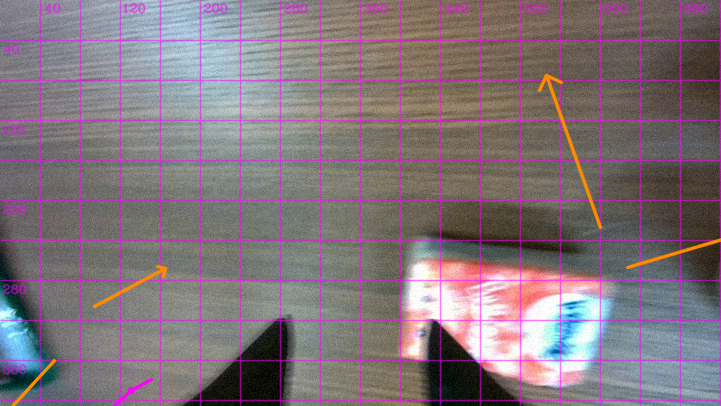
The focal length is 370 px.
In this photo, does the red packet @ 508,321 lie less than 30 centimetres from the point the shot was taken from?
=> yes
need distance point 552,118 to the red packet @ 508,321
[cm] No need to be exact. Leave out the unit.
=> 8
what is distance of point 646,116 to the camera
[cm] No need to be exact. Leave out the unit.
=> 14
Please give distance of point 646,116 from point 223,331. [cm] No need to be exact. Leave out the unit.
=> 23
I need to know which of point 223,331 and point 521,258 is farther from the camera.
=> point 223,331
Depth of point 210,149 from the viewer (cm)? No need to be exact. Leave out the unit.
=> 18
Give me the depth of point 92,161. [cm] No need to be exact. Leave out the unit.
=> 20
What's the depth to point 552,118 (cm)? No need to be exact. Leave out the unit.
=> 14
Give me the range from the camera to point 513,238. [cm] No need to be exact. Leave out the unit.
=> 16
